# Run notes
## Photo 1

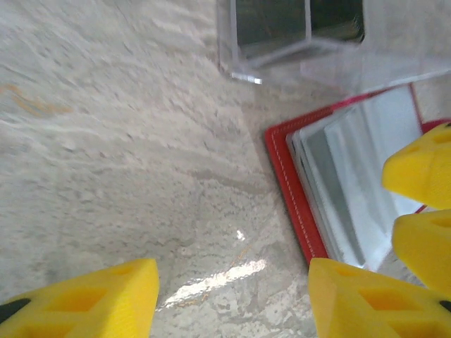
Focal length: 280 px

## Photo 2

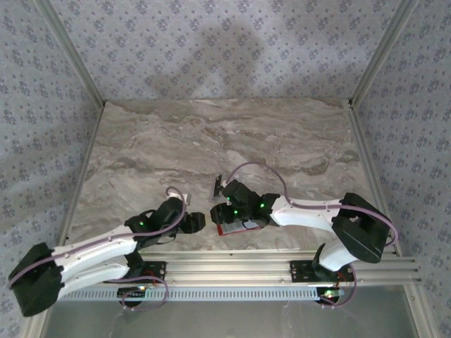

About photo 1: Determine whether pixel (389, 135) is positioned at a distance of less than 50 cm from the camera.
Yep.

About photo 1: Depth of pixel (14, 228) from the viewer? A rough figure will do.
Pixel (14, 228) appears at a camera distance of 10 cm.

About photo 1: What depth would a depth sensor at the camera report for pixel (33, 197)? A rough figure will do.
Pixel (33, 197) appears at a camera distance of 10 cm.

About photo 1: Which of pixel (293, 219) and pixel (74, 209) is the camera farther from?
As for pixel (293, 219) and pixel (74, 209), the farther away is pixel (293, 219).

